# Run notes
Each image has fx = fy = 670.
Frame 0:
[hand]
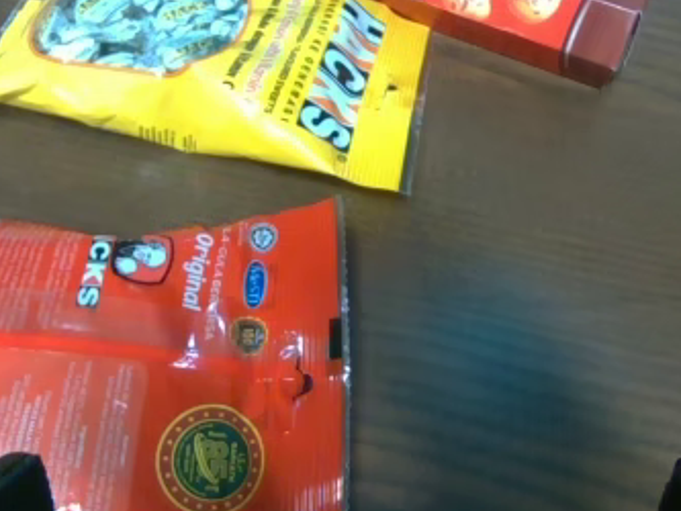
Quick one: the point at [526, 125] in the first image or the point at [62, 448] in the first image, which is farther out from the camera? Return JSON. {"answer": "point at [526, 125] in the first image"}
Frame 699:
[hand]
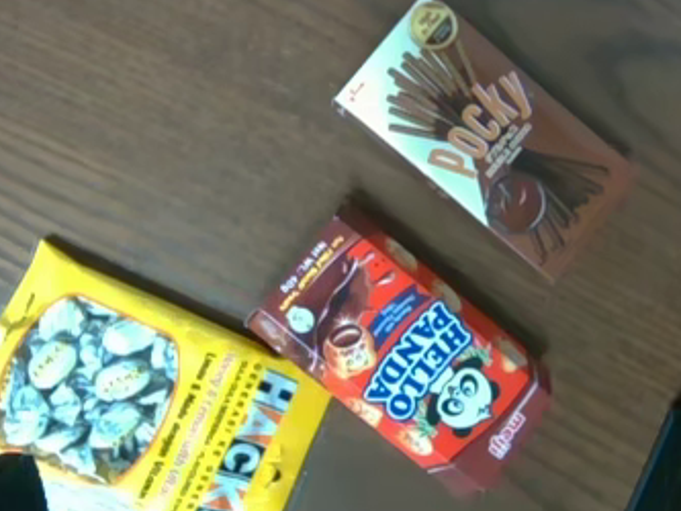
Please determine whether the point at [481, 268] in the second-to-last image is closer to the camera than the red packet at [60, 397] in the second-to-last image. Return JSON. {"answer": false}
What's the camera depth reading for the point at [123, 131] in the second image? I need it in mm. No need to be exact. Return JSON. {"answer_mm": 348}
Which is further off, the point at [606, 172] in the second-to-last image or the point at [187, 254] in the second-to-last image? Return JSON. {"answer": "point at [606, 172] in the second-to-last image"}
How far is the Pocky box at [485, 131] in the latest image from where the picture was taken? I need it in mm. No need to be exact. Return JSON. {"answer_mm": 339}
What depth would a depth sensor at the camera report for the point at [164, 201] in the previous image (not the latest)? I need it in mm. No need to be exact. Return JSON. {"answer_mm": 242}
